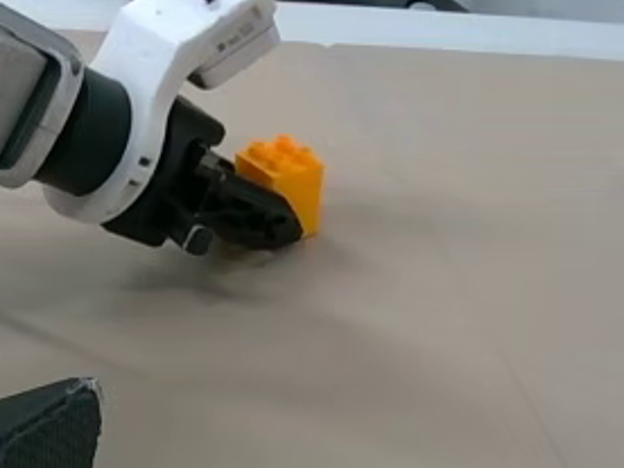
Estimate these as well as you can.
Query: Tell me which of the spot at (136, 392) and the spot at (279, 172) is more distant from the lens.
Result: The spot at (279, 172)
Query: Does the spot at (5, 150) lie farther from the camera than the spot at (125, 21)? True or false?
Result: False
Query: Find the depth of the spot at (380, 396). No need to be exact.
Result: Approx. 13 inches
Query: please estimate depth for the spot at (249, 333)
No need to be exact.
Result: Approx. 14 inches
